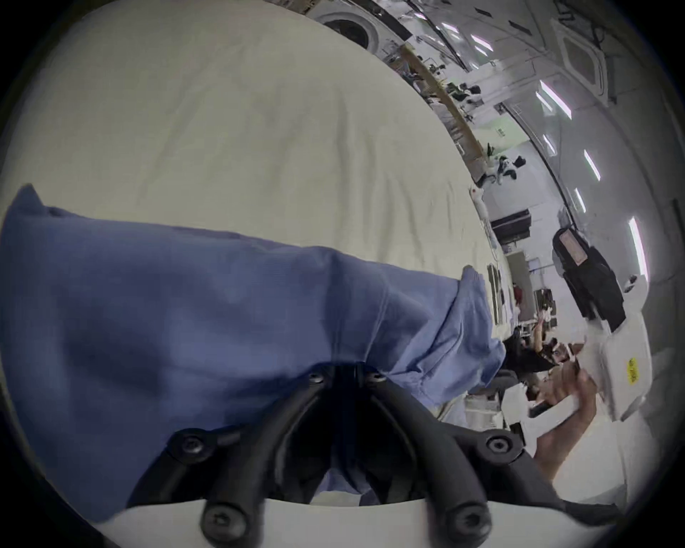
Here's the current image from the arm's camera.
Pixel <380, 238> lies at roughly 15.3 centimeters from the camera.
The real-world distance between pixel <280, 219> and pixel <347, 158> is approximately 8.8 centimeters.
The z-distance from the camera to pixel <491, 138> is 324.4 centimeters.
